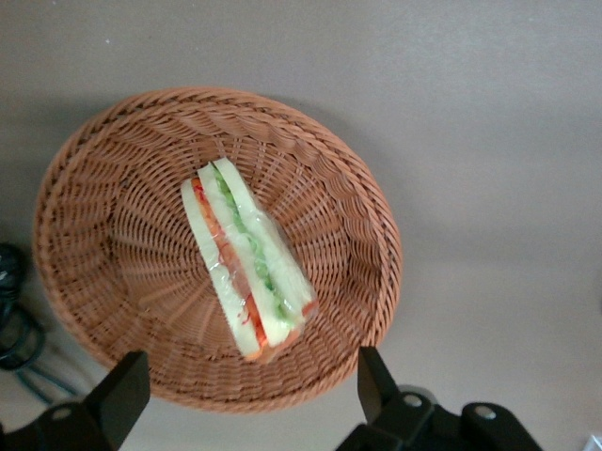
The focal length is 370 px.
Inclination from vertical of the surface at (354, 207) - 27°
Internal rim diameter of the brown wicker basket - 10.7 inches
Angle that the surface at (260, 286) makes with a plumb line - 37°
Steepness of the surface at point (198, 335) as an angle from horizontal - 3°
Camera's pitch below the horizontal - 67°
